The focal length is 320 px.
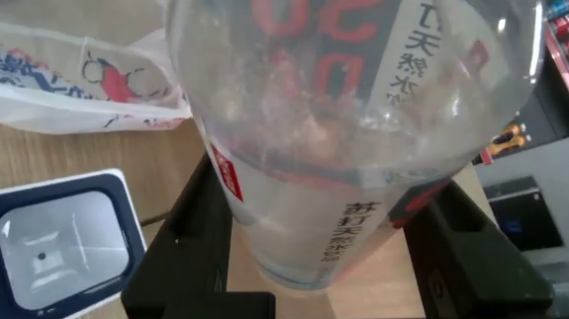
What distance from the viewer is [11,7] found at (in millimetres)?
290

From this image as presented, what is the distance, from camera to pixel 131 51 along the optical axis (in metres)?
0.323

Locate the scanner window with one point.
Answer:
(56, 249)

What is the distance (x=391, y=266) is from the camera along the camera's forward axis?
0.472 m

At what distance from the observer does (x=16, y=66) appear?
10.64 inches

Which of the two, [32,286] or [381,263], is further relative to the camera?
[381,263]

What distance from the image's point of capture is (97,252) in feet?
0.695

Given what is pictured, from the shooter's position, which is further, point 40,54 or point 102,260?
point 40,54

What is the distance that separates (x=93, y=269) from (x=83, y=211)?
3.8cm

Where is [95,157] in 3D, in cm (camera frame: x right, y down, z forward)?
(-18.2, -0.2, 30.6)

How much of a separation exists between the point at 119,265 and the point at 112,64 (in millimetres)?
200

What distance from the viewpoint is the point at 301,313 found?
0.469 meters

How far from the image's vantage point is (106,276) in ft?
0.693

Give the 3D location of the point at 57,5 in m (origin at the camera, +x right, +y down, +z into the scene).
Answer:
(-0.233, -0.159, 0.323)

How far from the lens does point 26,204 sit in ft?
0.637

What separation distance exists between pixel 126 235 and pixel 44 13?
0.815 ft

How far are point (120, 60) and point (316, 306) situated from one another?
0.431 metres

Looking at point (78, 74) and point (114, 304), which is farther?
point (78, 74)
